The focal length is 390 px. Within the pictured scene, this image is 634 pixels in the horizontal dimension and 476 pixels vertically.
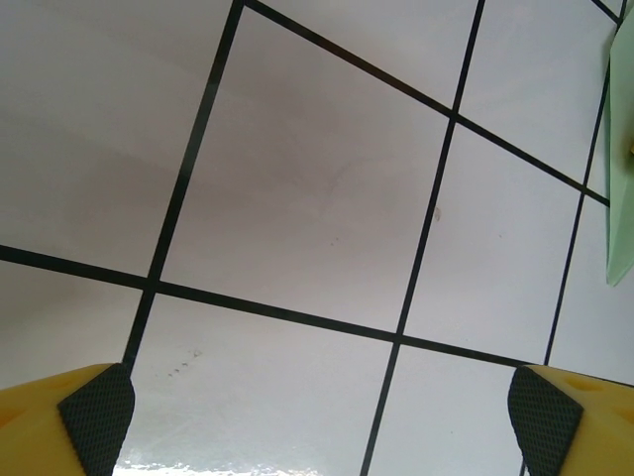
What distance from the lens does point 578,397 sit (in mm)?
73

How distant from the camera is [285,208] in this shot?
0.14 meters

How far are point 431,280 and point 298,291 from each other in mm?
62

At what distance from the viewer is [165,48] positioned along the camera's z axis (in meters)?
0.12

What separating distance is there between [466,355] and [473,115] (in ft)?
0.36

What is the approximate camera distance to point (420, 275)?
0.550 ft

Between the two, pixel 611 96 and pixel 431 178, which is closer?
pixel 431 178

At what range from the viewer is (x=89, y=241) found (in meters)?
0.12

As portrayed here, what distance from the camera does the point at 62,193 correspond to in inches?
4.41

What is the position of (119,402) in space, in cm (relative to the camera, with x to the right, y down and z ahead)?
(-4.6, 3.8, 9.0)

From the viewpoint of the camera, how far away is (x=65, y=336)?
113mm

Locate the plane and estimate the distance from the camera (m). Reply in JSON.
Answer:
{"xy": [622, 149], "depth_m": 0.227}

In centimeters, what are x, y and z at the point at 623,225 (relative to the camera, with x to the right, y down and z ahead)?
(18.4, -0.9, 23.1)

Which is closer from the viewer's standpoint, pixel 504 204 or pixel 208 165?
pixel 208 165

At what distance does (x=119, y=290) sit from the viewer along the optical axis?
0.391 ft

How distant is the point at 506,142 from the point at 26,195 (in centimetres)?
19.3

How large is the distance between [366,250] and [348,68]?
0.07m

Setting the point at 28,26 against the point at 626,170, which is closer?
the point at 28,26
